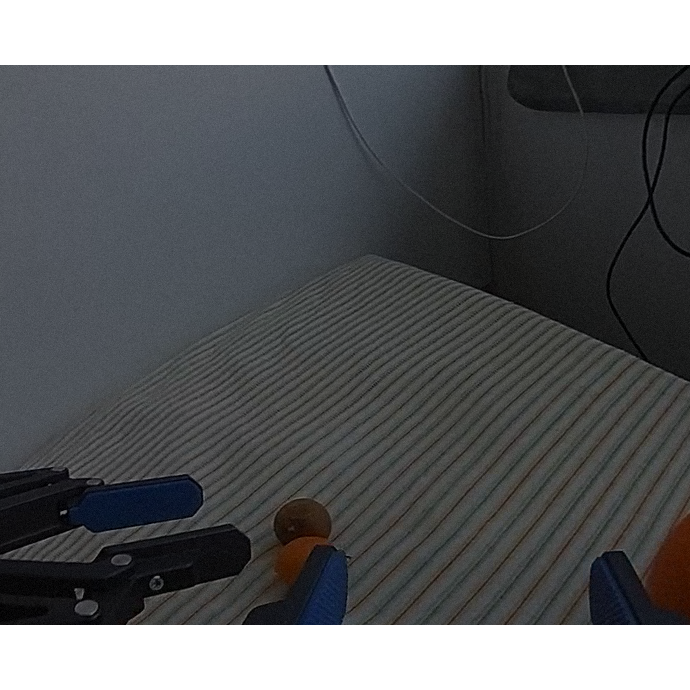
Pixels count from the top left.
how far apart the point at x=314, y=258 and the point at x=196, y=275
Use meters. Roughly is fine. About 0.12m
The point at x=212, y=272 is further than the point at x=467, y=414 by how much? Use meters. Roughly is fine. About 0.14m
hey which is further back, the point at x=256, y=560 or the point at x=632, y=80 The point at x=632, y=80
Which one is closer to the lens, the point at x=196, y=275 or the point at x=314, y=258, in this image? The point at x=196, y=275
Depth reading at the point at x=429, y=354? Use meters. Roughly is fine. About 0.35m
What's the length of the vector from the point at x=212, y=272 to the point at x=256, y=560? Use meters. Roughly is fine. About 0.26m
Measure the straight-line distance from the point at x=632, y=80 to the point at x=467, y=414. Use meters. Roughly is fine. About 0.35m
